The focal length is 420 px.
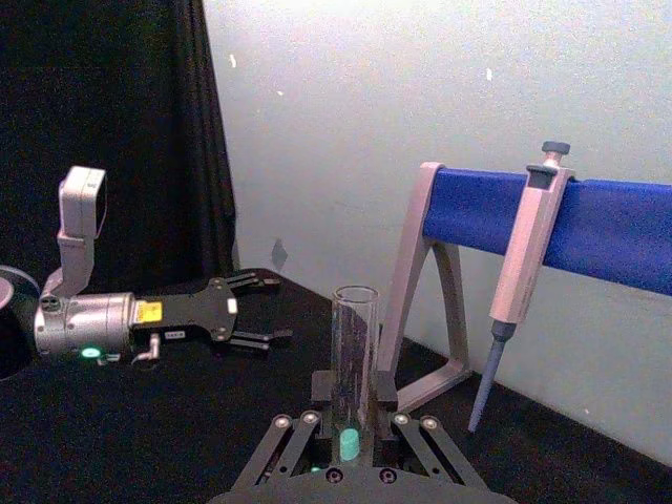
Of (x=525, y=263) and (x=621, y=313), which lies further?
(x=621, y=313)

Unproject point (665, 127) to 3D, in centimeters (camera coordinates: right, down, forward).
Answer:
(27.8, -10.5, 34.3)

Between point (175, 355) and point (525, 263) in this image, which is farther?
point (175, 355)

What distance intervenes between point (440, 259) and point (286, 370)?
0.250m

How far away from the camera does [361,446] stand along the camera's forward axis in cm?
14.1

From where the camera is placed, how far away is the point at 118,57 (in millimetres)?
868

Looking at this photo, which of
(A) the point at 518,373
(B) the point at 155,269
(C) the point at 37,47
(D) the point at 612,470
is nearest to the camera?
(D) the point at 612,470

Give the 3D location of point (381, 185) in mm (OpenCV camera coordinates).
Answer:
(72, -101, 622)

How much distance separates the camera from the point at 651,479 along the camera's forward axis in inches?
14.49

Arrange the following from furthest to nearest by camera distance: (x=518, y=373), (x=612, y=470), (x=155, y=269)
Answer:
(x=155, y=269), (x=518, y=373), (x=612, y=470)

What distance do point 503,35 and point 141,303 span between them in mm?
462

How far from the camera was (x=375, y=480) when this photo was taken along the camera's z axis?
0.321 feet

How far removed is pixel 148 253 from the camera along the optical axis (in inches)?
38.86

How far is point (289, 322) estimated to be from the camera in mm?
683

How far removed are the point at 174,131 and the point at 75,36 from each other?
25.5 centimetres

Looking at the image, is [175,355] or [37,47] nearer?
[175,355]

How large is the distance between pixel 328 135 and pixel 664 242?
52.4 cm

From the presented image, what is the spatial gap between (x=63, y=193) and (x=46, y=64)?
708mm

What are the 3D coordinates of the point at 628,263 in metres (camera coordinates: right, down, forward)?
(0.196, 0.007, 0.272)

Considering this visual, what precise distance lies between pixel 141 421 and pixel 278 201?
0.514 m

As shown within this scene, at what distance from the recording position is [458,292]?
0.473 meters

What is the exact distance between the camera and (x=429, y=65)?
1.677 ft

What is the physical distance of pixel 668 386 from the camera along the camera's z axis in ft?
1.236
